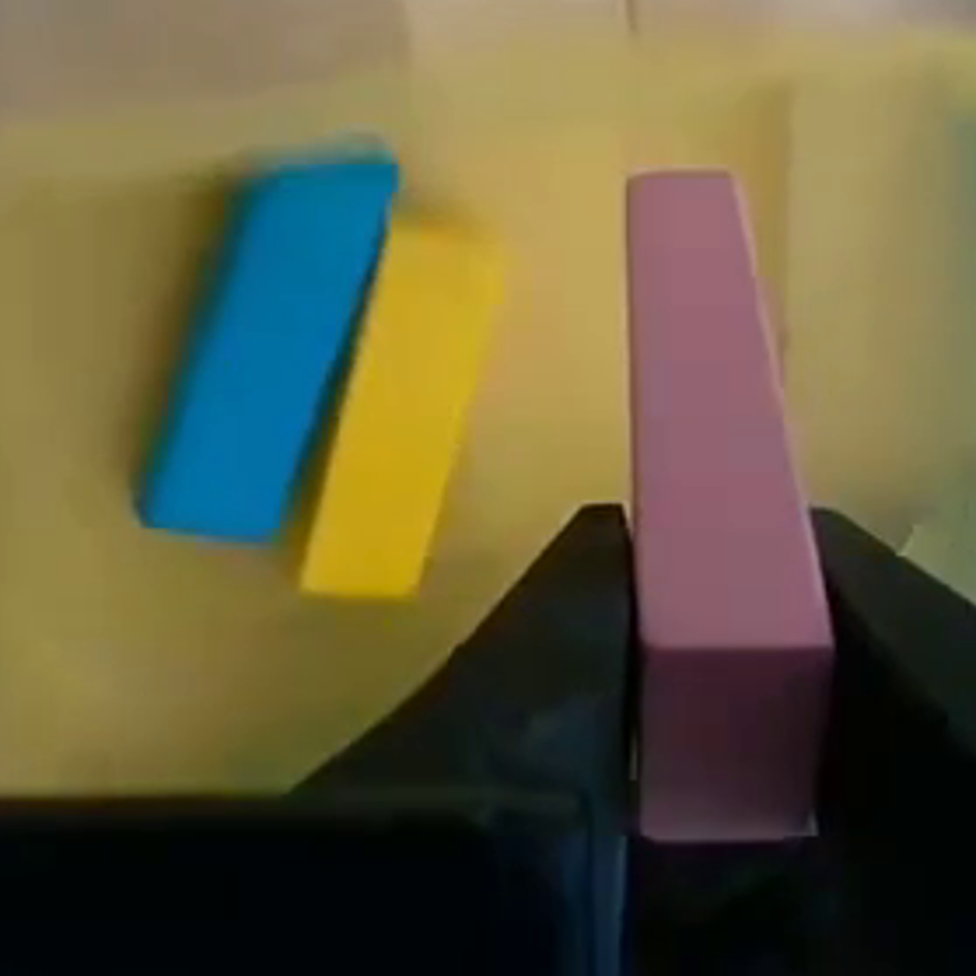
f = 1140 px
<question>What gripper opening do I need for the yellow bar at [432, 302]?</question>
<answer>2.4cm.</answer>
<question>From this vantage point, how far off is the yellow tray at [138, 652]?</question>
<answer>22.5cm.</answer>
<question>Looking at this photo, what's the depth of the yellow bar at [432, 302]?</question>
<answer>20.6cm.</answer>
